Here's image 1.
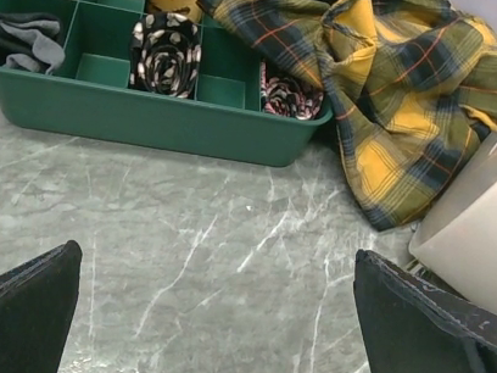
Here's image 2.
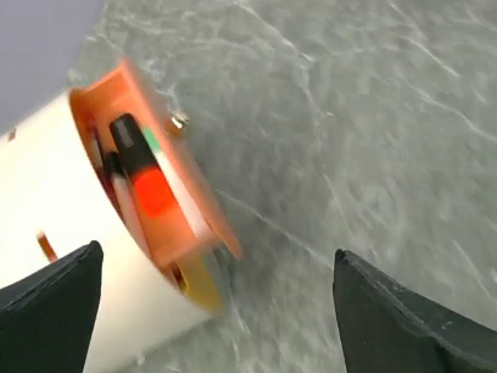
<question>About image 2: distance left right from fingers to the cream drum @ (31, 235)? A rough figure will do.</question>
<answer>140 mm left</answer>
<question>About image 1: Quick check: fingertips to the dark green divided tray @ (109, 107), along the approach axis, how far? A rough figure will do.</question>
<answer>236 mm</answer>
